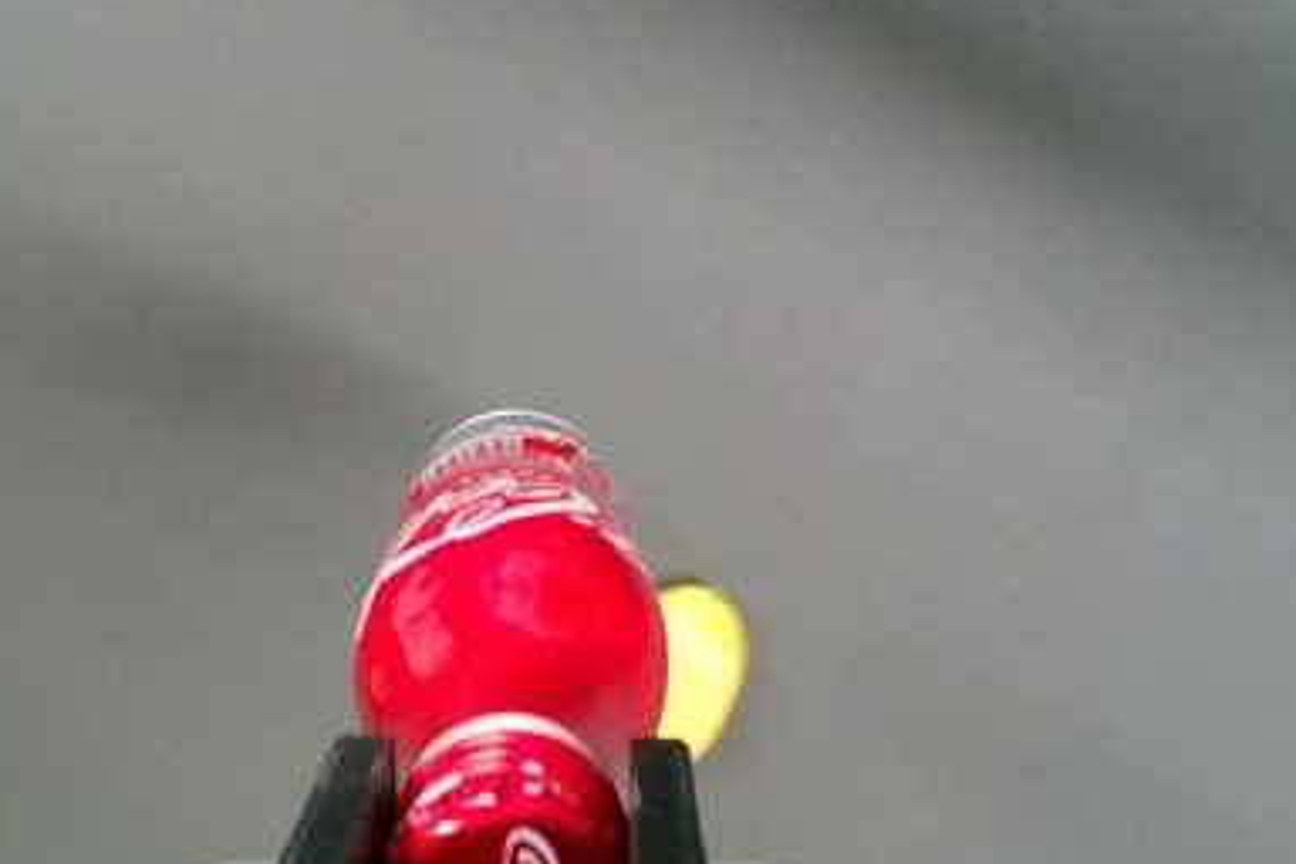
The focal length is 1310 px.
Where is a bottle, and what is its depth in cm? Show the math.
Pixel: (511, 632)
Endpoints: (362, 718), (656, 718)
Apparent size = 656 - 362 = 294 px
Real size ≈ 4.1 cm
Distance = focal length × real size / apparent size = 1310 × 4.1 / 294 = 18.3 cm
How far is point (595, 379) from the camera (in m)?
0.573
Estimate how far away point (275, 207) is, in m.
0.558
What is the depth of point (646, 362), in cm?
57.2
